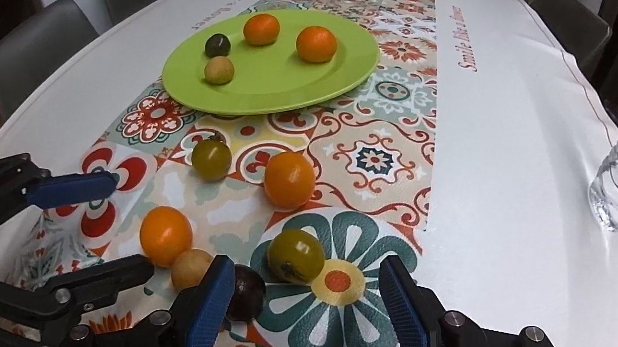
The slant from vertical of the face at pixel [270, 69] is 90°.
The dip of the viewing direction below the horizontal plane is 51°.
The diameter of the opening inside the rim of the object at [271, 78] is 0.195 m.
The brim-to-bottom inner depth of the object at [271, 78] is 0.016 m.
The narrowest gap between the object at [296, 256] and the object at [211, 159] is 0.065 m.
